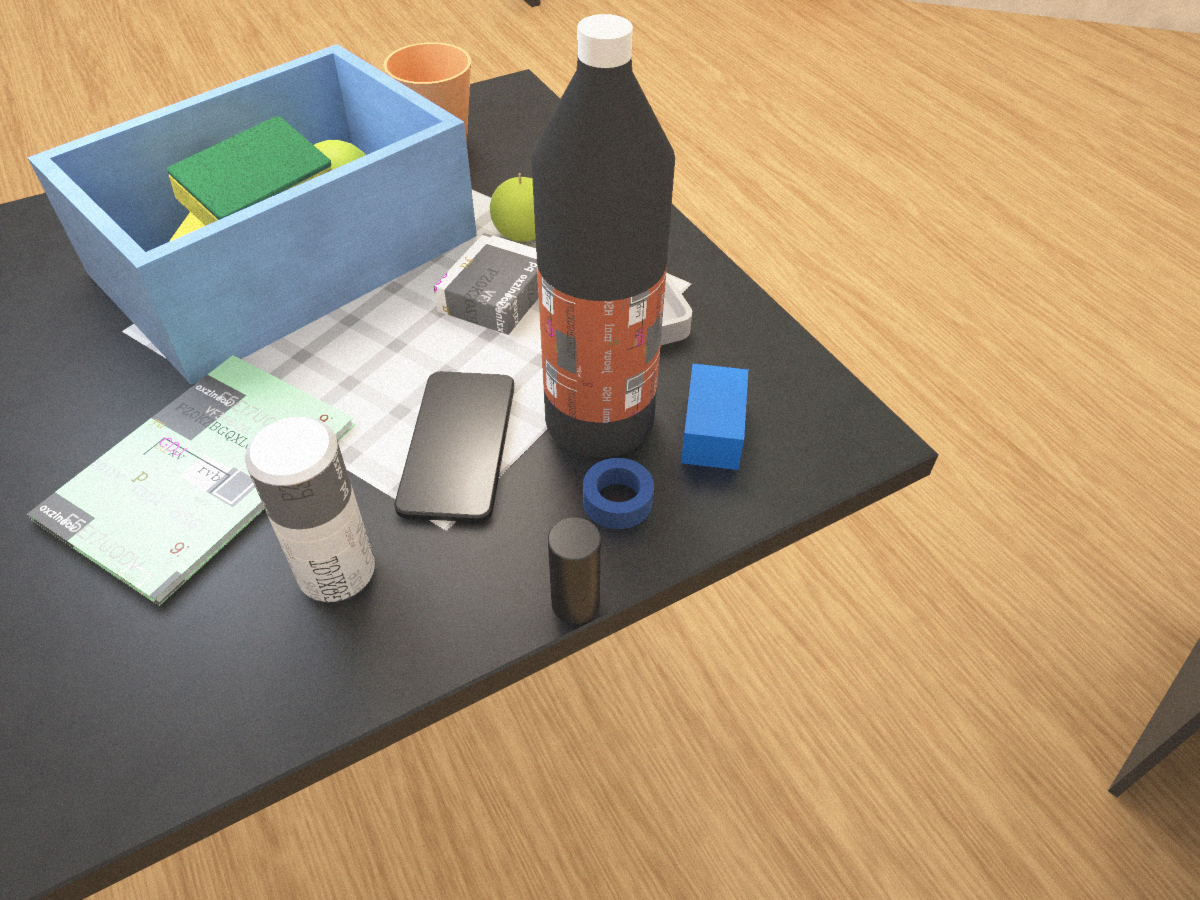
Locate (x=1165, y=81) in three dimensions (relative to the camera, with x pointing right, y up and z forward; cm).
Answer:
(169.3, 110.3, 272.4)

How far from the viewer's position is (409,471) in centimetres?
68.1

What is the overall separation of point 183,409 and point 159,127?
0.272 metres

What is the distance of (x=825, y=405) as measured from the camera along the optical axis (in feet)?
2.436

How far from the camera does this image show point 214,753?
54.7cm

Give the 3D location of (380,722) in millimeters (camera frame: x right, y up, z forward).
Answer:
(-135, -168, 561)

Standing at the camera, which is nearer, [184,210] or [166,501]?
[166,501]

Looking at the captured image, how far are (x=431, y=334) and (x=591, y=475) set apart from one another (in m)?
0.224

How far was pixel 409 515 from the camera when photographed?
65.8cm

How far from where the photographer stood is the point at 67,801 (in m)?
0.528

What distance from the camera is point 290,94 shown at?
871mm

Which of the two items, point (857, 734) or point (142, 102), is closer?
point (857, 734)

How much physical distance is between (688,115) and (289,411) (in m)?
2.120

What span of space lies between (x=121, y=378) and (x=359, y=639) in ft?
1.116

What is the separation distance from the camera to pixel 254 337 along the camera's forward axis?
768 millimetres

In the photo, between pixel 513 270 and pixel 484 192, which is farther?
pixel 484 192

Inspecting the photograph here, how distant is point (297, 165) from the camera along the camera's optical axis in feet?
2.603
